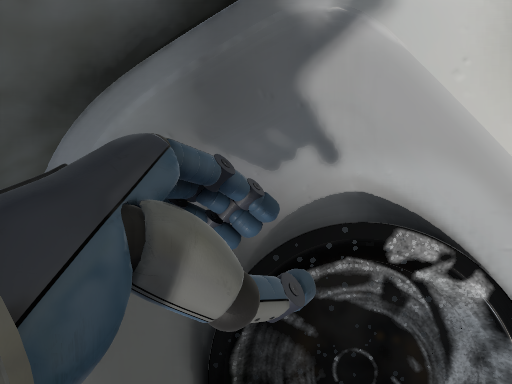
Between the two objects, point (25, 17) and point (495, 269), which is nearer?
point (25, 17)

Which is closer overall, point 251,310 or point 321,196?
point 251,310

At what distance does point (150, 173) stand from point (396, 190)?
0.731 ft

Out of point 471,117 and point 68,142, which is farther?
point 68,142

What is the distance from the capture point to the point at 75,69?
195 millimetres

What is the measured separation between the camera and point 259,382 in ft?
0.838

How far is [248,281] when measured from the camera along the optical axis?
0.326ft

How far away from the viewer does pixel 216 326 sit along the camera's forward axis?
95 millimetres

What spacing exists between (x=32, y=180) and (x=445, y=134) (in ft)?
0.656

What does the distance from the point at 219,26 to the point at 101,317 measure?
172 mm

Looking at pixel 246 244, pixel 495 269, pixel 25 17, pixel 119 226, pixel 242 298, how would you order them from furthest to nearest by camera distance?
pixel 246 244, pixel 495 269, pixel 25 17, pixel 242 298, pixel 119 226

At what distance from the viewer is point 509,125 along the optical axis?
0.531ft

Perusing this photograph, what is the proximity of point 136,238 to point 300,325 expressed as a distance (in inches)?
8.44

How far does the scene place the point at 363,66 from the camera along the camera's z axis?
0.204 metres

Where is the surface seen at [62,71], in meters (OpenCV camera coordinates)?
(-0.115, -0.071, 0.190)

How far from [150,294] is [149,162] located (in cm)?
3.9

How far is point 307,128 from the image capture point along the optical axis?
0.263 metres

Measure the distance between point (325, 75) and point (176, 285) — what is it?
7.52 inches

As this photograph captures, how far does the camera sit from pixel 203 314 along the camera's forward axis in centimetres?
8.8

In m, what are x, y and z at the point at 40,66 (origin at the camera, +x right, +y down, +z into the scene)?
(-0.120, -0.070, 0.179)

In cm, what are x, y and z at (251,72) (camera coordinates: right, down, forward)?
(-0.3, -7.6, 20.5)

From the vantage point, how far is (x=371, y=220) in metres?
0.292

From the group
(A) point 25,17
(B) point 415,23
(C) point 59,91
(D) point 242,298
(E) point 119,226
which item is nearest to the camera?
(E) point 119,226
